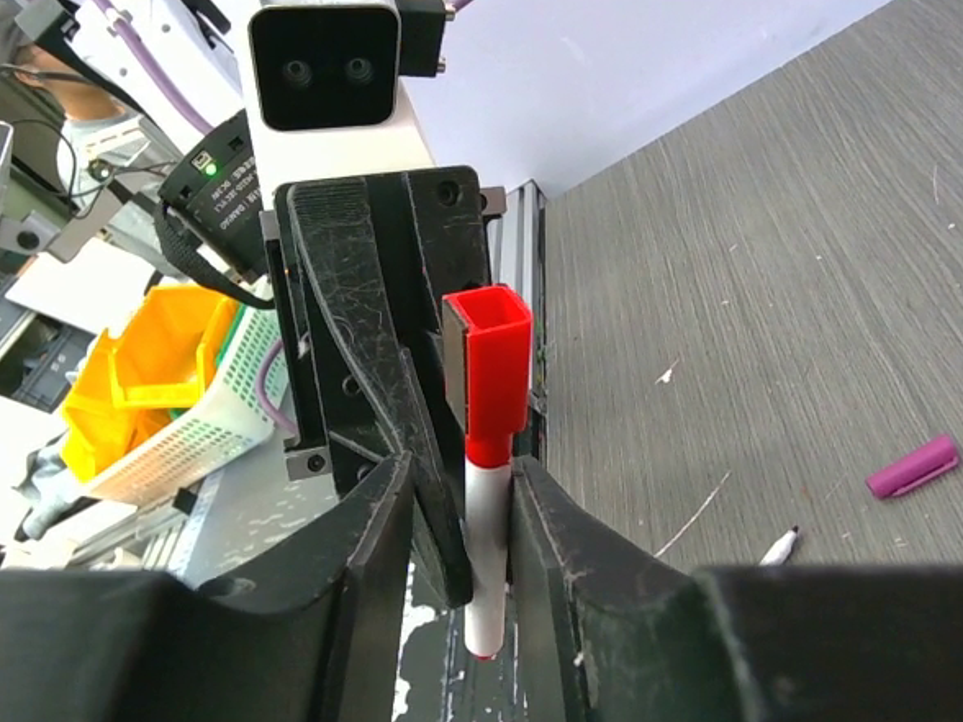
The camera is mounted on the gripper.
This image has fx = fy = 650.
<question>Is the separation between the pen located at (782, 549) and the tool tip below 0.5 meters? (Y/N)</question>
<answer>Y.</answer>
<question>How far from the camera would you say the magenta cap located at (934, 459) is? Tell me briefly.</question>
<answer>0.303 meters, roughly.</answer>
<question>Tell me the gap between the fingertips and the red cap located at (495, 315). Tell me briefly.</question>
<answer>Around 0.052 meters to the red cap located at (495, 315).</answer>
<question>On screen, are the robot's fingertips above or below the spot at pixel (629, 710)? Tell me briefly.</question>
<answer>In the frame, the robot's fingertips are above the spot at pixel (629, 710).</answer>
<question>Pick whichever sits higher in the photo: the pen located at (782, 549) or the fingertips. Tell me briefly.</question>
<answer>The fingertips are higher in the photo.</answer>
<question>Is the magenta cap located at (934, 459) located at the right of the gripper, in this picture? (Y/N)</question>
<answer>Y.</answer>
